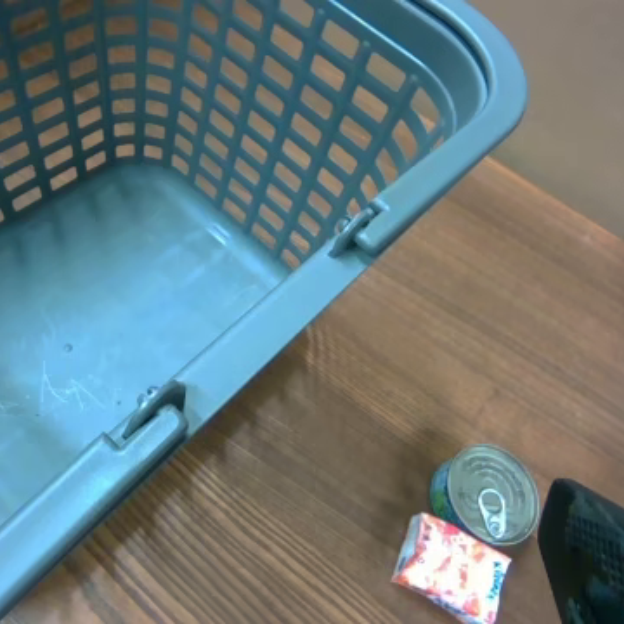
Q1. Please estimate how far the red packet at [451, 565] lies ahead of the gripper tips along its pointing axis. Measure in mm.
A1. 207 mm ahead.

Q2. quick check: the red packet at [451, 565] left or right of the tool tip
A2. Right, judging by the image.

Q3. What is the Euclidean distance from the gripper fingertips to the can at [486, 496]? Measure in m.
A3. The gap is 0.388 m.

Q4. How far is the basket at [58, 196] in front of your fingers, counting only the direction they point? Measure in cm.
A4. Looks like 39.8 cm.

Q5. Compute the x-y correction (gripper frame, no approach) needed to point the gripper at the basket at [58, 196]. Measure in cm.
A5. The in-plane displacement from the gripper axis to the basket at [58, 196] amounts to 17.1 cm to the left and 4.8 cm down.

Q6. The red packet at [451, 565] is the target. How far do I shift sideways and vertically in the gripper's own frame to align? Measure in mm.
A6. It's 136 mm to the right and 263 mm down in the gripper's frame.

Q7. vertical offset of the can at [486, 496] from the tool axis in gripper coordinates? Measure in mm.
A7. In the gripper's own frame, the vertical correction needed to align with the can at [486, 496] is 241 mm down.

